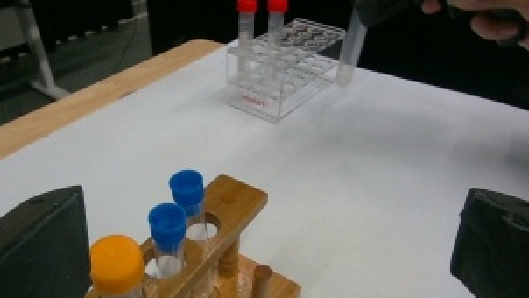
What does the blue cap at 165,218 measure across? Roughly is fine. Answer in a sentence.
The width across the blue cap at 165,218 works out to 15 mm.
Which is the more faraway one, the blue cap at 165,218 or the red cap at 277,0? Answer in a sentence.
Of the blue cap at 165,218 and the red cap at 277,0, the camera is farther from the red cap.
